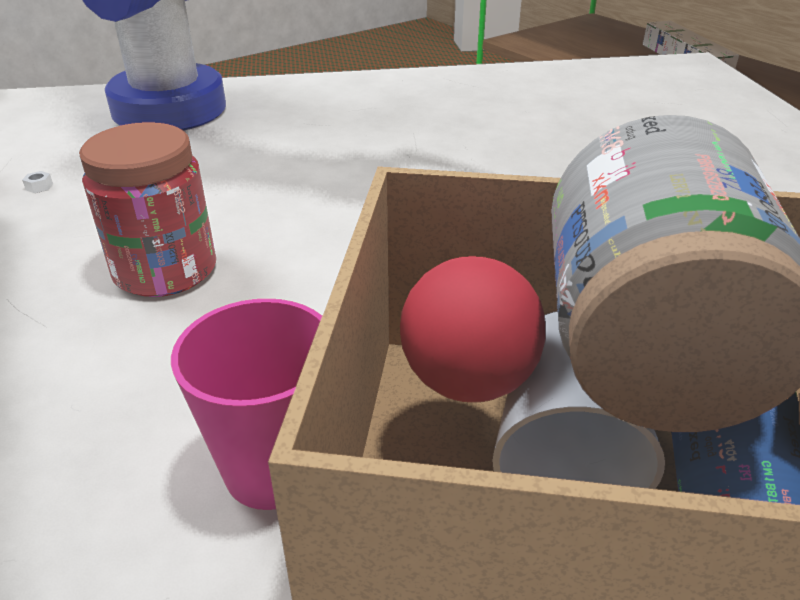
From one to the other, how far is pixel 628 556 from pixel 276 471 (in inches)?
4.34

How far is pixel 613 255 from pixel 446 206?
0.144 metres

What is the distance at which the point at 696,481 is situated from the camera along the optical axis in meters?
0.288

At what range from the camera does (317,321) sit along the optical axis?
33.0 cm

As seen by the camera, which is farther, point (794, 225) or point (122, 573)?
point (794, 225)

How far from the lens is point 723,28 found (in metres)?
2.361

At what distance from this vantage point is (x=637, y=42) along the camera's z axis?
48.78 inches

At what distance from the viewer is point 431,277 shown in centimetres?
31.1

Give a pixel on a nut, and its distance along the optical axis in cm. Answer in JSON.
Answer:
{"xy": [37, 182], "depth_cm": 59.5}

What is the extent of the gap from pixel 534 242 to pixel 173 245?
23.2cm

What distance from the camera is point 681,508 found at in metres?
0.199

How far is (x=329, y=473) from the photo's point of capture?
21.1 centimetres

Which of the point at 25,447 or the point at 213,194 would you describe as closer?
the point at 25,447

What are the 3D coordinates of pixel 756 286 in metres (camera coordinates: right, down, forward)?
(0.112, -0.004, 0.222)

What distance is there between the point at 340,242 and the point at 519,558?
0.346m

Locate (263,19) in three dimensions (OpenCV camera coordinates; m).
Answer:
(-0.591, -1.214, 3.056)

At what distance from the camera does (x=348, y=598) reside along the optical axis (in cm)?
25.2

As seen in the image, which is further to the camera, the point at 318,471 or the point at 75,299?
the point at 75,299
